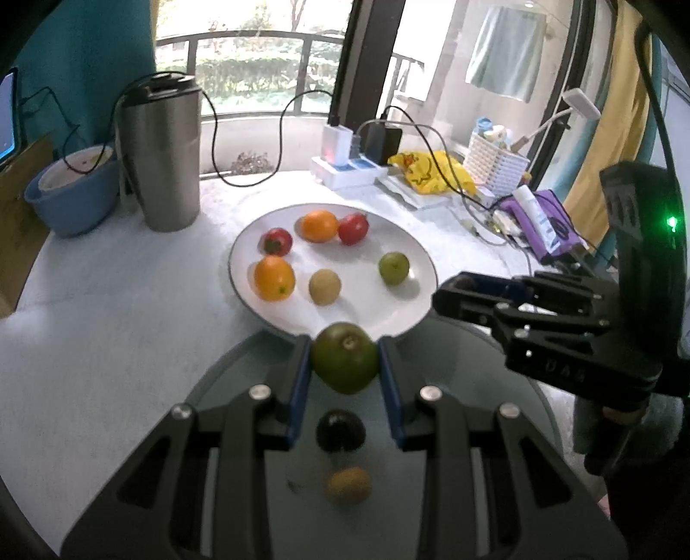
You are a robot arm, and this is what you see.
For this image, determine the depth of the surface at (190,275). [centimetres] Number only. 21.4
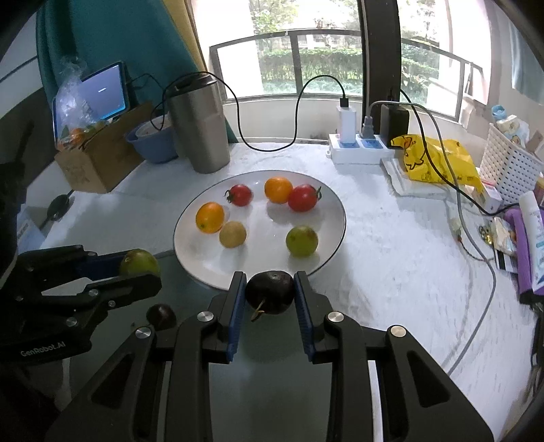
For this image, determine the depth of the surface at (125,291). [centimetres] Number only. 10.0
